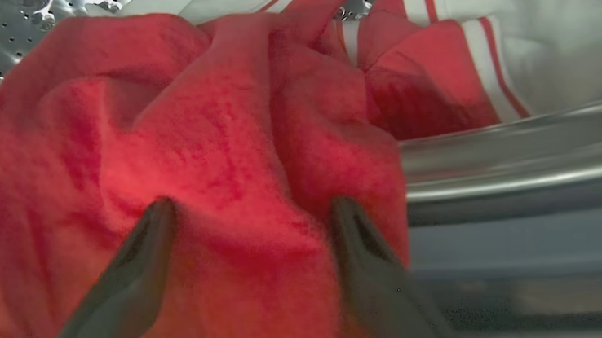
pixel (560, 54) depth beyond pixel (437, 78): 0.027 meters
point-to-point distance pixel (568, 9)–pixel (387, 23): 0.084 meters
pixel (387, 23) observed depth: 0.173 meters
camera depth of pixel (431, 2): 0.179 meters
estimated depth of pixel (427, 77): 0.154 meters
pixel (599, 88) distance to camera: 0.177 meters
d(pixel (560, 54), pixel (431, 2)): 0.058 meters
